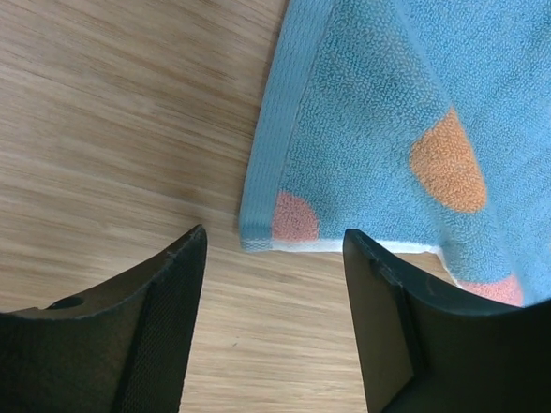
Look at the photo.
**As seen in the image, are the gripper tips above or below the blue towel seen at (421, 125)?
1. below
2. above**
1.

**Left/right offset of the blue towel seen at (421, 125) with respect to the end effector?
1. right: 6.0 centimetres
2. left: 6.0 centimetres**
1.

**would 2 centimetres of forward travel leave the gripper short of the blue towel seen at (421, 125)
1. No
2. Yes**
2.

